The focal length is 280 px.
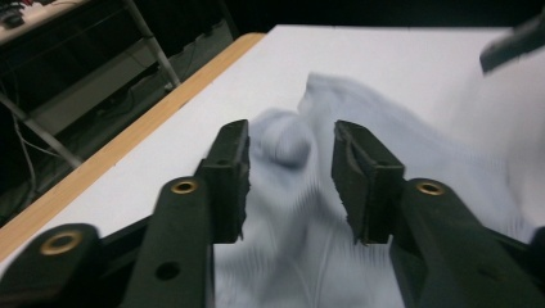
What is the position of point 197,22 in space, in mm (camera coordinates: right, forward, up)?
(-626, 2314, 1101)

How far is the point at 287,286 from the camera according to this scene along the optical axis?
21.2 centimetres

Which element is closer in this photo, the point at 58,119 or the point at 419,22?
the point at 419,22

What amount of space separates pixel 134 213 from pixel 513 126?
0.397 metres

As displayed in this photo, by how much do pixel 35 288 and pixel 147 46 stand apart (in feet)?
6.125

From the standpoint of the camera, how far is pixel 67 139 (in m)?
1.750

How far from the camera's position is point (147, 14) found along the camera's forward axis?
1.966m

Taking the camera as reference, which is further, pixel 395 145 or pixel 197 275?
pixel 395 145

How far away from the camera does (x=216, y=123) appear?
38.7cm

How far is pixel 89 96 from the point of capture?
4.897 feet

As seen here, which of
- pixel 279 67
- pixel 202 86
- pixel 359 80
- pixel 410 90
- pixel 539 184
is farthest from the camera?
pixel 202 86

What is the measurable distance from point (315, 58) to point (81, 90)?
148.7cm

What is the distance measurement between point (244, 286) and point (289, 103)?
0.240 m

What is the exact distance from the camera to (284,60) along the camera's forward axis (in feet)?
1.504

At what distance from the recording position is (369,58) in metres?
0.402

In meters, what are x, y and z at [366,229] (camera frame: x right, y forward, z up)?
(0.028, 0.083, -0.022)

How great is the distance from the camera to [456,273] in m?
0.050
